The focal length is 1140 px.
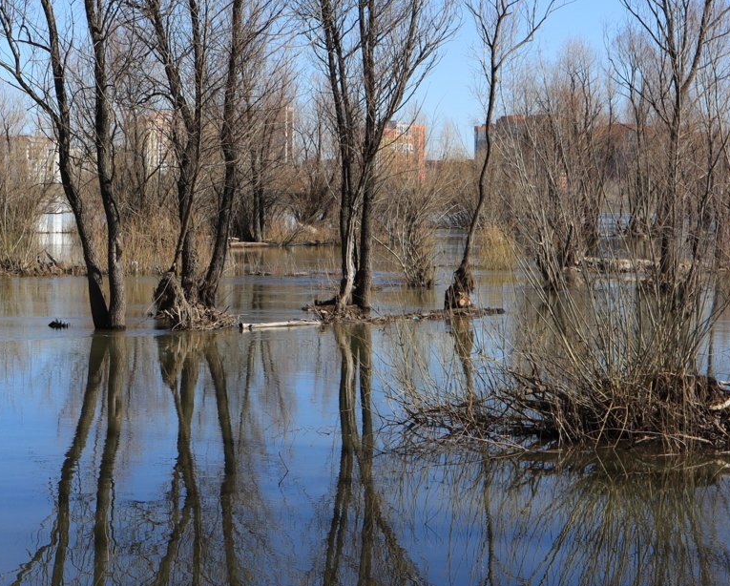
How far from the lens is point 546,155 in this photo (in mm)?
8949

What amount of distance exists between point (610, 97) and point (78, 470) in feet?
62.3

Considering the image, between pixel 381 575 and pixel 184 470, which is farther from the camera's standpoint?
pixel 184 470

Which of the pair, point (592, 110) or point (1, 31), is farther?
point (592, 110)

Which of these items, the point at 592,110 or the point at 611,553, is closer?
the point at 611,553

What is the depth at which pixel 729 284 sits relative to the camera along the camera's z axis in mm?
9358

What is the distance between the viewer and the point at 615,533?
637cm

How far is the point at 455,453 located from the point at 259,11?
9.46 metres

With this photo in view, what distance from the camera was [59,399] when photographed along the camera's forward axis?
10.2 metres

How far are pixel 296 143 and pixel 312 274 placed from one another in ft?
45.6

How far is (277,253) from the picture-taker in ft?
120

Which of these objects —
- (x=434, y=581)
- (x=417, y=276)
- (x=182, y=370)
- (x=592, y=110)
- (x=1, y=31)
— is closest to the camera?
(x=434, y=581)

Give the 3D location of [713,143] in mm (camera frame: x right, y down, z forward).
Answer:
(5198, -2251, 17422)

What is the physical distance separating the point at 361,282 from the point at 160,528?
12.1m

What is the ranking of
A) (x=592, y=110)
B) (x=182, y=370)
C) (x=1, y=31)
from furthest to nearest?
(x=592, y=110), (x=1, y=31), (x=182, y=370)

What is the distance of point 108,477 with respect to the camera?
7.33 meters

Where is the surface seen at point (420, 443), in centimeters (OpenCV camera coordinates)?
(40, 109, 845)

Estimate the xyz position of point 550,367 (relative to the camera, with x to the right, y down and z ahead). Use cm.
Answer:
(132, 53, 834)

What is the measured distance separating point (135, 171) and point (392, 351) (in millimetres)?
15236

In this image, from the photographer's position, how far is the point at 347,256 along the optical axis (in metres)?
17.7

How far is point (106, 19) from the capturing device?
47.1 ft

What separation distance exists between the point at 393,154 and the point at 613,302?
1505 centimetres

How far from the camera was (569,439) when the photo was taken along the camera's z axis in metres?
8.39
